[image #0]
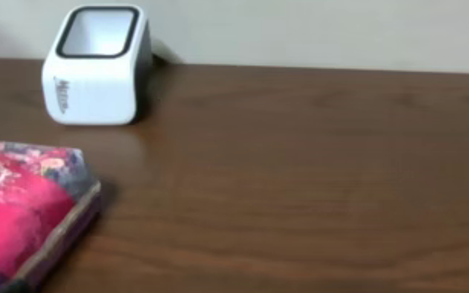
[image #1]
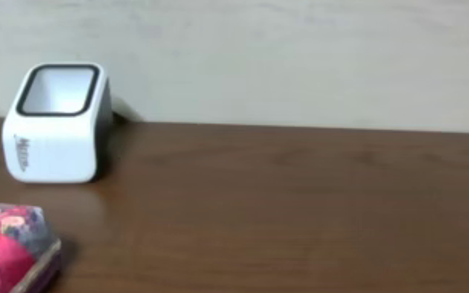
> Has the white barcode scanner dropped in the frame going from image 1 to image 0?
no
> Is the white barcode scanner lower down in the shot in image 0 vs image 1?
no
